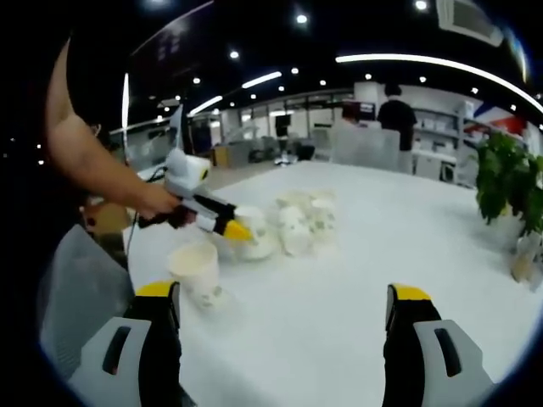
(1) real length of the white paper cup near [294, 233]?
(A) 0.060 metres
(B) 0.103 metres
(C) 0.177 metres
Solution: (B)
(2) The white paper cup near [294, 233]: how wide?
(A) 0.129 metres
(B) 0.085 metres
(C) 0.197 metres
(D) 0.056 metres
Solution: (D)
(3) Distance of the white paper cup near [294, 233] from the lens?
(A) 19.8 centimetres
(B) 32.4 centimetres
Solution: (B)
